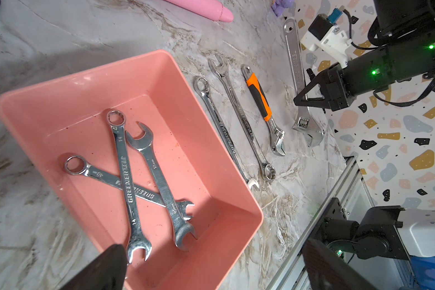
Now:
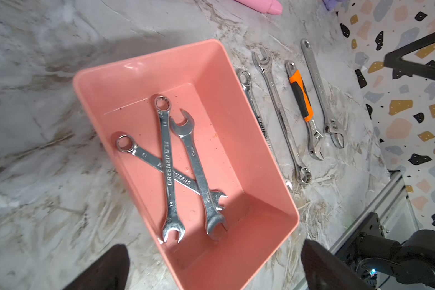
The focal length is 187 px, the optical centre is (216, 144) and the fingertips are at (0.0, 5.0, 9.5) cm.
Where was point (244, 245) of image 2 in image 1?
[214, 250]
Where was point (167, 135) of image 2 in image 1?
[124, 150]
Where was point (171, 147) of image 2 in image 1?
[129, 163]
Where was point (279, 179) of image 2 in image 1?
[241, 181]
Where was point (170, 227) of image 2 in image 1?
[135, 246]
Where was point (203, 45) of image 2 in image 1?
[152, 56]
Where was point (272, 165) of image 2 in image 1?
[233, 168]
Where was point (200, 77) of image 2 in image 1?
[154, 88]
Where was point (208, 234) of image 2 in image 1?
[178, 246]
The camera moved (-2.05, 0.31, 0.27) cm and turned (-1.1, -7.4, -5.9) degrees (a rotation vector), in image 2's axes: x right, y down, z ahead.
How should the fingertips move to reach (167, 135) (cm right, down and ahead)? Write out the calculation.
Match in image 1: (124, 150)
Lens distortion: small
Corrected for the turn = (124, 150) rotated by (1.1, 7.4, 5.9) degrees = (152, 138)
Shift in x = 152 - 167 = -15 px
Pixels from centre = 152 - 216 = -64 px
Depth = (focal length * move right - pixels from centre * move ahead) / shift = (187 * (-2.05) - (-64) * 0.27) / (-15) = (-383.35 - (-17.28)) / (-15) = -366.07 / (-15) = 24.4 cm
Right of the camera = (x - centre x) * depth / focal length = (167 - 216) * 24.4 / 187 = -6.4 cm
Down from the camera = (y - centre y) * depth / focal length = (135 - 144) * 24.4 / 187 = -1.2 cm
From the fingertips = (right, down, depth) - fingertips = (-6.4, -1.2, 24.4) - (0.0, 5.0, 9.5) = (-6.4, -6.2, 14.9) cm
Between the fingers? no
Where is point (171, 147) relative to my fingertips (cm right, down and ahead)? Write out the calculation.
Match in image 1: (129, 163)
Lens distortion: small
Corrected for the turn = (129, 163) rotated by (1.1, 7.4, 5.9) degrees = (156, 151)
Shift in x = 156 - 171 = -15 px
Pixels from centre = 156 - 216 = -60 px
Depth = (focal length * move right - pixels from centre * move ahead) / shift = (187 * (-2.05) - (-60) * 0.27) / (-15) = (-383.35 - (-16.2)) / (-15) = -367.15 / (-15) = 24.5 cm
Right of the camera = (x - centre x) * depth / focal length = (171 - 216) * 24.5 / 187 = -5.9 cm
Down from the camera = (y - centre y) * depth / focal length = (147 - 144) * 24.5 / 187 = 0.4 cm
From the fingertips = (right, down, depth) - fingertips = (-5.9, 0.4, 24.5) - (0.0, 5.0, 9.5) = (-5.9, -4.6, 15.0) cm
Between the fingers? no
